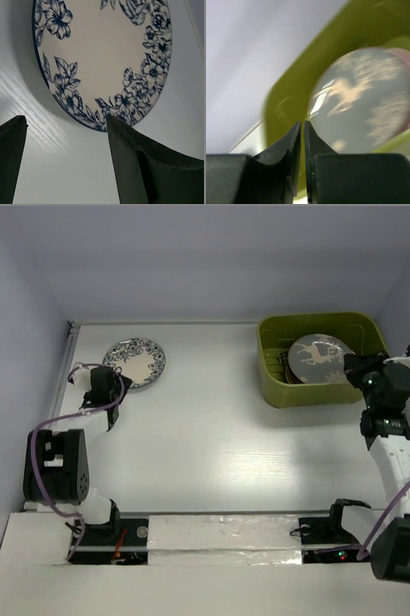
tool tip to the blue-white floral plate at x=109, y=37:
13.9 centimetres.
